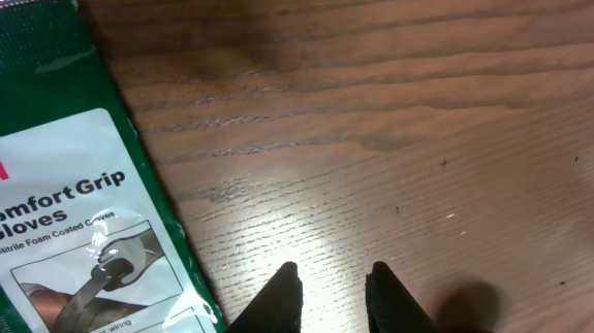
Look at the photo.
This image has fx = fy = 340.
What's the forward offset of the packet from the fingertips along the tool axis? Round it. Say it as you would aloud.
three centimetres
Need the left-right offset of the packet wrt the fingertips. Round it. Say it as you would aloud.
left: ten centimetres
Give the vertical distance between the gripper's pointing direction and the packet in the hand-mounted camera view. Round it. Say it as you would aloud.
down: four centimetres
